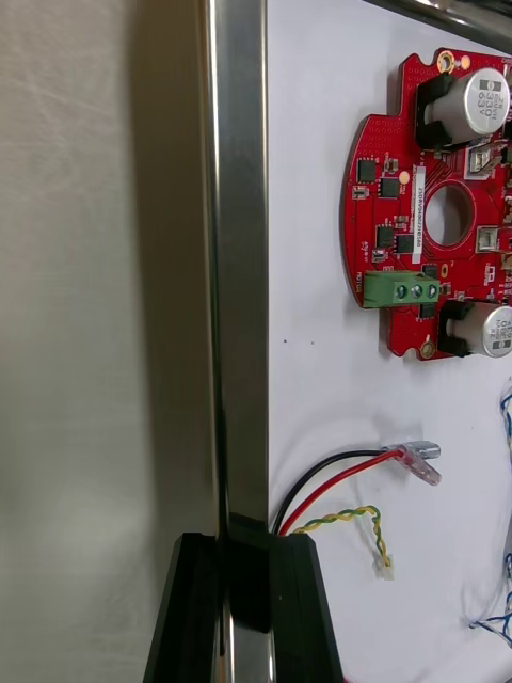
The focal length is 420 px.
Would the spot at [57, 191] be more than 7 centimetres from the camera in this shot? -> yes
What is the depth value of the spot at [480, 165] (centimetres)? -> 14.8
what is distance of the spot at [90, 346] to the camera
[centimetres] -> 10.4
Estimate depth: the spot at [63, 264]. [centimetres] -> 9.8
Distance of the spot at [111, 597] from the lens (centimetres)? -> 11.8
